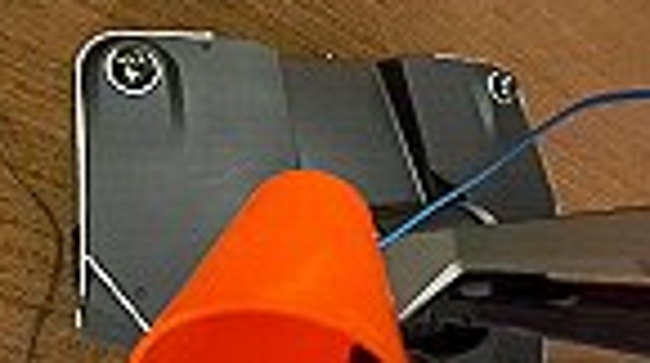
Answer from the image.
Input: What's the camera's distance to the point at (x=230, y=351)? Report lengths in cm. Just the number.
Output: 13.3
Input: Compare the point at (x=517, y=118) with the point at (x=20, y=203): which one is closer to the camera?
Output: point at (x=20, y=203)
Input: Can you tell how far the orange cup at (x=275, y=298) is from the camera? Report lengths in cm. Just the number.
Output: 9.2
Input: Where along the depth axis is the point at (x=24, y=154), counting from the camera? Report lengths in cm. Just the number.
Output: 59.1
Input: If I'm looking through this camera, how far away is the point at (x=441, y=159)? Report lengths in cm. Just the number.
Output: 57.9
